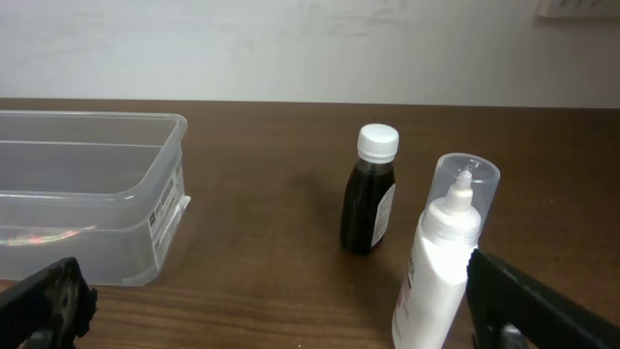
hmm, the container at (59, 181)... left of my hand or right?
Looks like left.

how far is the container at (59, 181) in front of gripper along the direction its pointing
I need it in millimetres.
Around 281 mm forward.

